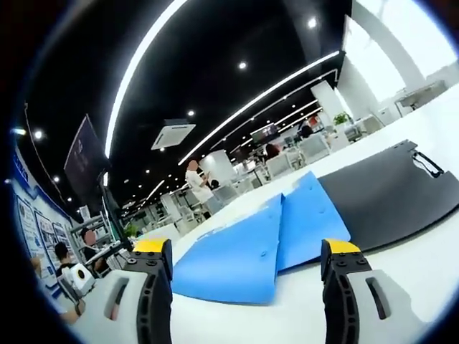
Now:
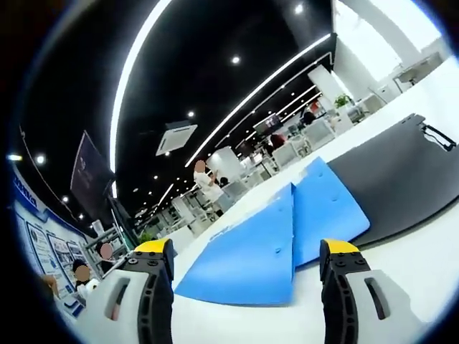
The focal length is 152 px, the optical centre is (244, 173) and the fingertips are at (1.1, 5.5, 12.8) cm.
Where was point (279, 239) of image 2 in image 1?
[265, 244]
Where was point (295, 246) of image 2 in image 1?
[279, 252]
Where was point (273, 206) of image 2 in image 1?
[263, 213]
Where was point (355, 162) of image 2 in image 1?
[345, 180]
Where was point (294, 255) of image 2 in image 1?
[278, 260]
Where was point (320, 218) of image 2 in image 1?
[306, 228]
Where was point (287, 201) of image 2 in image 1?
[276, 209]
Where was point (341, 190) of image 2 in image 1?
[328, 205]
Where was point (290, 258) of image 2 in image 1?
[274, 262]
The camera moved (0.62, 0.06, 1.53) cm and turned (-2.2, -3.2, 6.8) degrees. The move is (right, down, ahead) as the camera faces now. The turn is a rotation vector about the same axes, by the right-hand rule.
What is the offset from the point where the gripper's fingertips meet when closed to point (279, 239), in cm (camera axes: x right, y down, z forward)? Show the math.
Match in image 1: (265, 244)
Lens distortion: small
With the camera's turn undone = (265, 244) rotated by (2.2, 3.2, -6.8) degrees = (281, 234)
Disparity in y = 234 - 239 = -5 px, too small to triangulate
Depth by eye: about 20.0 cm
Right of the camera: about 5.0 cm
Down from the camera: about 9.4 cm
Offset = (right, down, depth) - fingertips = (5.0, 9.4, 20.0) - (1.1, 5.5, 12.8) = (3.9, 3.9, 7.2) cm
Would the fingertips close on that exact spot? no
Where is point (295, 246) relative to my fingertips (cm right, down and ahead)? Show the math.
Match in image 1: (279, 252)
Lens distortion: too large to triangulate
Depth by eye: about 17.7 cm
Right of the camera: about 6.7 cm
Down from the camera: about 9.7 cm
Offset = (right, down, depth) - fingertips = (6.7, 9.7, 17.7) - (1.1, 5.5, 12.8) = (5.6, 4.2, 4.9) cm
Would the fingertips close on that exact spot? no
